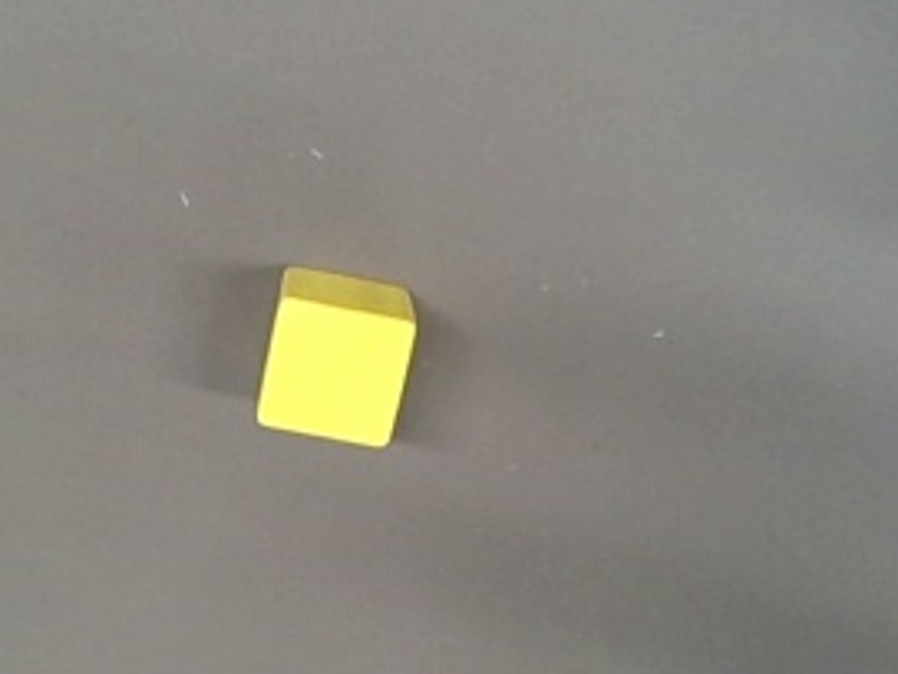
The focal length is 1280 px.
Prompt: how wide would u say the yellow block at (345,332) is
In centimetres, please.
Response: 4.8

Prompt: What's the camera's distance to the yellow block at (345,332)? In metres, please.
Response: 0.459

